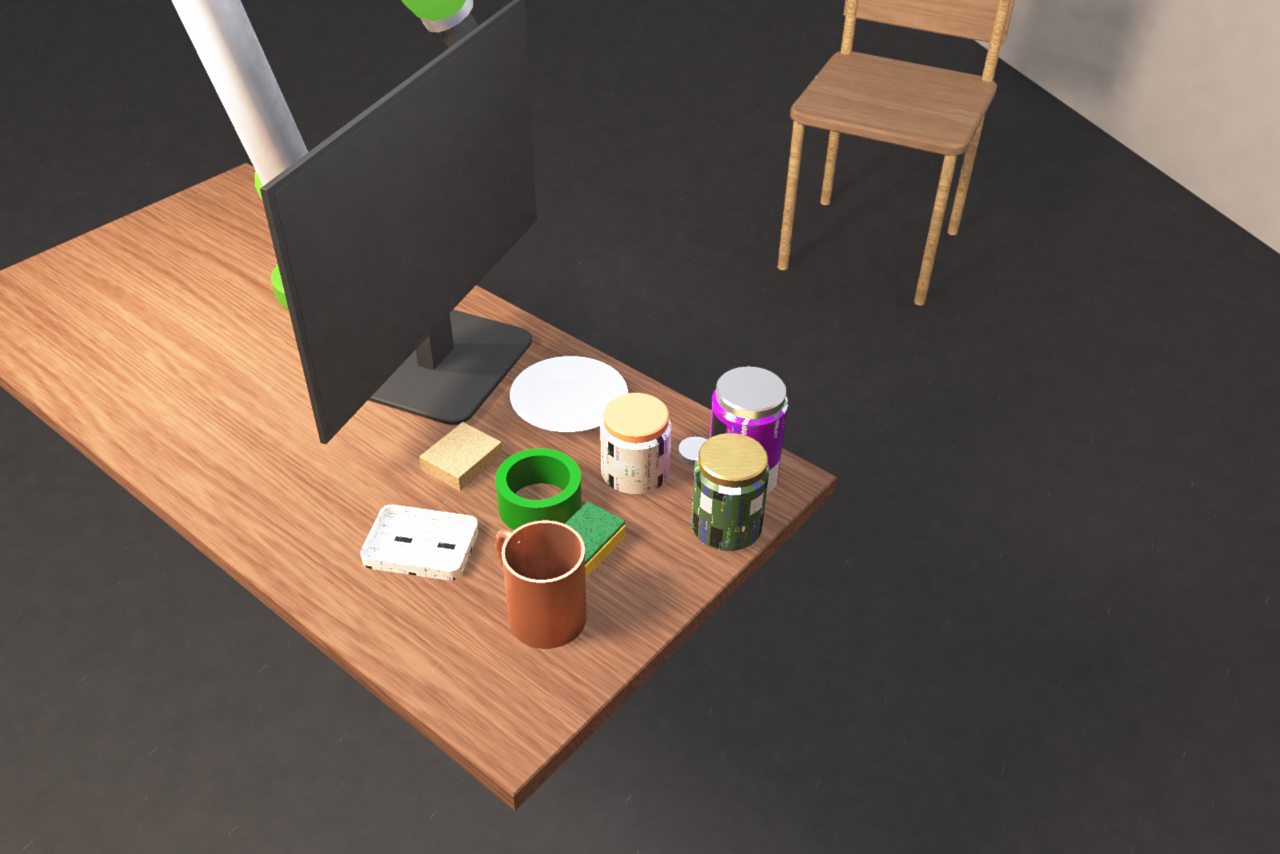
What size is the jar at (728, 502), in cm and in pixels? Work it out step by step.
Real size ≈ 13.6 cm
Endpoints: (726, 550), (733, 433)
Apparent size = √((733 - 726)² + (550 - 433)²) = 117 px
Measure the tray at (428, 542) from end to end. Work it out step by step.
Real size ≈ 12.2 cm
Endpoints: (369, 534), (470, 549)
Apparent size = √((470 - 369)² + (549 - 534)²) = 102 px
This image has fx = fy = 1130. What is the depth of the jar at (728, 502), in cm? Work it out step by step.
Depth = focal length × real size / apparent size = 1130 × 13.6 / 117 = 131.4 cm
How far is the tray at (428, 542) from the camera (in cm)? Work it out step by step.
Depth = focal length × real size / apparent size = 1130 × 12.2 / 102 = 135.2 cm
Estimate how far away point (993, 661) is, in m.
2.108
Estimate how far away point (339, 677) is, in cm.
206.3
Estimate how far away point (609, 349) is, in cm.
280.3
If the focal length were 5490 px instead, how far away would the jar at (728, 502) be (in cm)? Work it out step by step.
Depth = focal length × real size / apparent size = 5490 × 13.6 / 117 = 638.2 cm
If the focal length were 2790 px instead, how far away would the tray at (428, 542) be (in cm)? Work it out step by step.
Depth = focal length × real size / apparent size = 2790 × 12.2 / 102 = 333.7 cm
